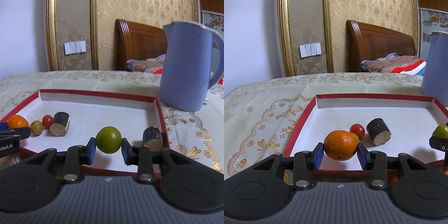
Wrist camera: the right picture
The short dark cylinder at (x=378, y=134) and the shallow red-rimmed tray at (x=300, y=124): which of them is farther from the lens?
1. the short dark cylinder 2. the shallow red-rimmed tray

2

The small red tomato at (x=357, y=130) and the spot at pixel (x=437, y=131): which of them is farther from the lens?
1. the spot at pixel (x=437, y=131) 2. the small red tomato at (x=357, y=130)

2

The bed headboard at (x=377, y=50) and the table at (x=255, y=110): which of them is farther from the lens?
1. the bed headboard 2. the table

1

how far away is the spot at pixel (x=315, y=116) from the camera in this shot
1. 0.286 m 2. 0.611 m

1

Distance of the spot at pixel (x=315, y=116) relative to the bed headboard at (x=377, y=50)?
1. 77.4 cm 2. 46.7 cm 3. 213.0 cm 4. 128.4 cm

4

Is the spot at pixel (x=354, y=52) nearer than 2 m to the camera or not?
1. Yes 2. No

1

